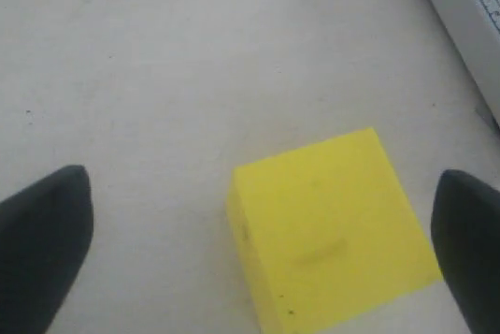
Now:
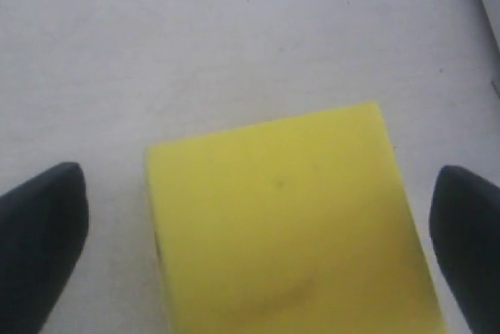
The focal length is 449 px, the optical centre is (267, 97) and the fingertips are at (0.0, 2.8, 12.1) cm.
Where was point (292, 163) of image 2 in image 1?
[321, 170]
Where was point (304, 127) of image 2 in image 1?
[326, 148]
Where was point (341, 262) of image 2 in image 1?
[361, 228]
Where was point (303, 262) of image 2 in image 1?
[336, 229]
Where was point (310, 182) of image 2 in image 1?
[334, 181]
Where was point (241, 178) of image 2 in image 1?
[291, 182]
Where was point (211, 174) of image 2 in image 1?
[273, 181]
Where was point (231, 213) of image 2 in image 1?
[288, 203]
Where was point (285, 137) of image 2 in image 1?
[314, 155]
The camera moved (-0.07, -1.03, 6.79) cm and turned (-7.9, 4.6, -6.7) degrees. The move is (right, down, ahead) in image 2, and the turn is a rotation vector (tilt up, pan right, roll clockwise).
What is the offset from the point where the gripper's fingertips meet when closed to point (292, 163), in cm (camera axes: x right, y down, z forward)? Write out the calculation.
Match in image 1: (321, 170)
Lens distortion: small
Without the rotation = (321, 170) rotated by (7.9, -4.6, 6.7) degrees = (279, 111)
Disparity in y = 111 - 163 = -52 px
Pixels from centre = 111 - 97 = 14 px
Depth = (focal length * move down - pixels from centre * move ahead) / disparity = (449 * (-1.03) - 14 * 6.79) / (-52) = (-462.47 - 95.06) / (-52) = -557.53 / (-52) = 10.7 cm
Right of the camera = (x - centre x) * depth / focal length = (292 - 267) * 10.7 / 449 = 0.6 cm
Down from the camera = (y - centre y) * depth / focal length = (163 - 97) * 10.7 / 449 = 1.6 cm
Offset = (right, down, depth) - fingertips = (0.6, 1.6, 10.7) - (0.0, 2.8, 12.1) = (0.6, -1.2, -1.4) cm
If I closed now, would that point be between the fingertips? maybe
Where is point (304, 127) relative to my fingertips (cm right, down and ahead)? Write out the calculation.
Match in image 1: (326, 148)
Lens distortion: small
Without the rotation = (326, 148) rotated by (7.9, -4.6, 6.7) degrees = (287, 90)
Disparity in y = 90 - 127 = -37 px
Pixels from centre = 90 - 97 = -7 px
Depth = (focal length * move down - pixels from centre * move ahead) / disparity = (449 * (-1.03) - (-7) * 6.79) / (-37) = (-462.47 - (-47.53)) / (-37) = -414.94 / (-37) = 11.2 cm
Right of the camera = (x - centre x) * depth / focal length = (304 - 267) * 11.2 / 449 = 0.9 cm
Down from the camera = (y - centre y) * depth / focal length = (127 - 97) * 11.2 / 449 = 0.7 cm
Offset = (right, down, depth) - fingertips = (0.9, 0.7, 11.2) - (0.0, 2.8, 12.1) = (0.9, -2.1, -0.9) cm
If I closed now, would that point be between the fingertips? no
